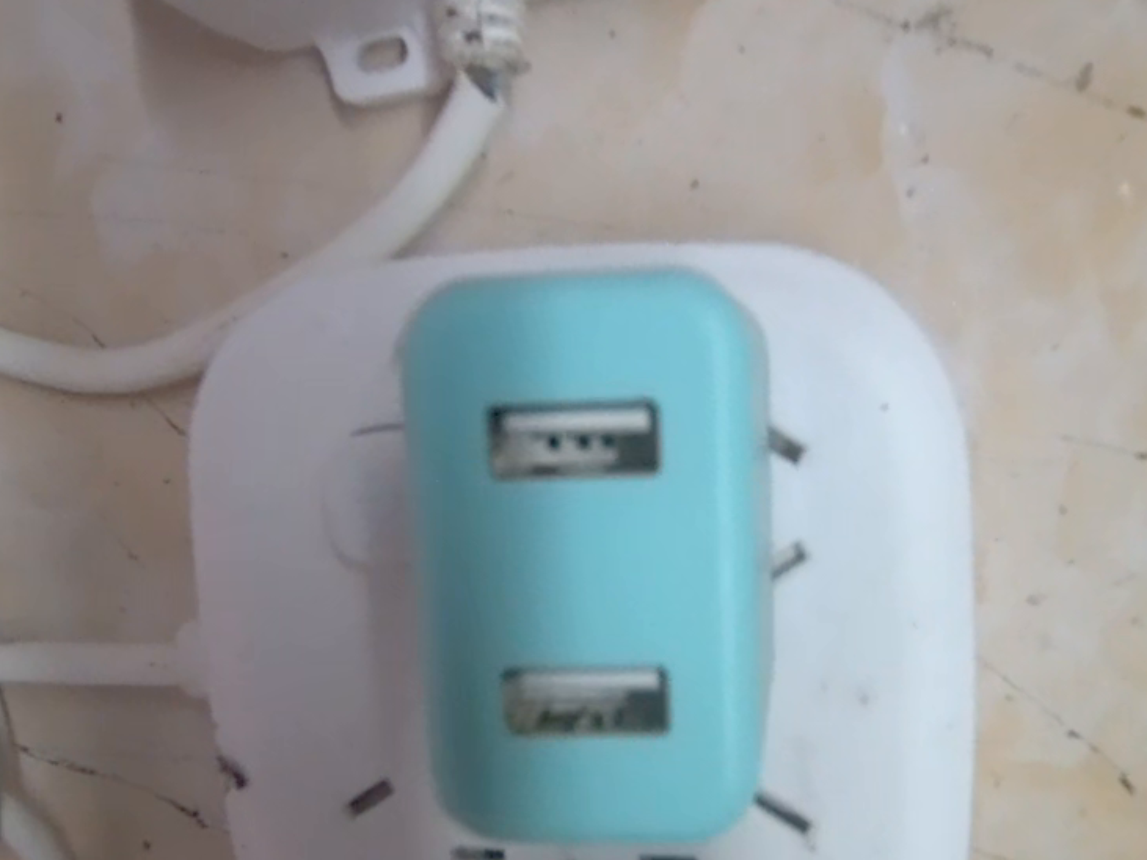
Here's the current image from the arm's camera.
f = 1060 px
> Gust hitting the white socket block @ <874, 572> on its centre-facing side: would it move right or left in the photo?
right
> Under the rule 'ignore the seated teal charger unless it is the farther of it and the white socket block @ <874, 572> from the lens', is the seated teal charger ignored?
yes
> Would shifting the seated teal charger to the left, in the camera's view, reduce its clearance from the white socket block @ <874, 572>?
no
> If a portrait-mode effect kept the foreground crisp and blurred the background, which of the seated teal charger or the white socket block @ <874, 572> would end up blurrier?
the white socket block
